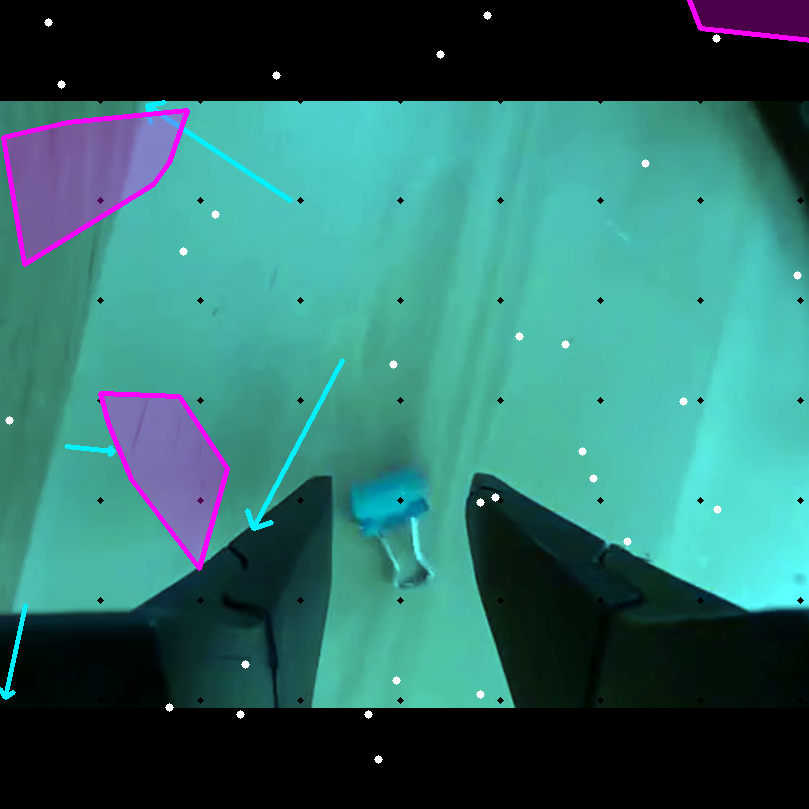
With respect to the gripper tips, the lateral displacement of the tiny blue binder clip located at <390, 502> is 0.4 cm to the left.
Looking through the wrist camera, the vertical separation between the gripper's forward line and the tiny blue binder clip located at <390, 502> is 0.1 cm down.
